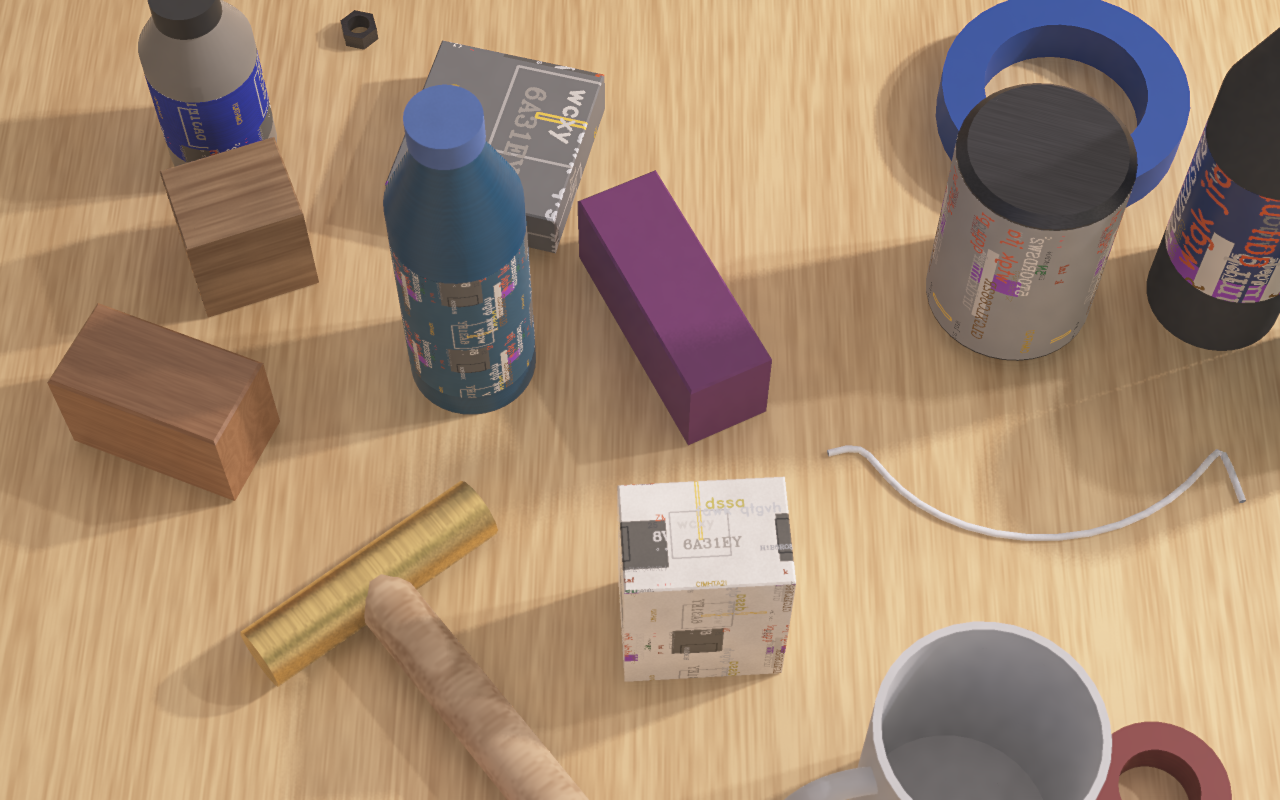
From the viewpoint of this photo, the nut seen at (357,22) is 1030mm away.
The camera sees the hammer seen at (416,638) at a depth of 845mm.
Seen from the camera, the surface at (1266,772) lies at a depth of 846mm.
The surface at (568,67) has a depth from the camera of 988mm.
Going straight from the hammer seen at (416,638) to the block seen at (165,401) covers 143mm.
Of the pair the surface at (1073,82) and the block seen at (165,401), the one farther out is the surface at (1073,82).
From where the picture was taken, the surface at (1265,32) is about 1035mm away.
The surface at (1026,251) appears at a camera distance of 863mm.
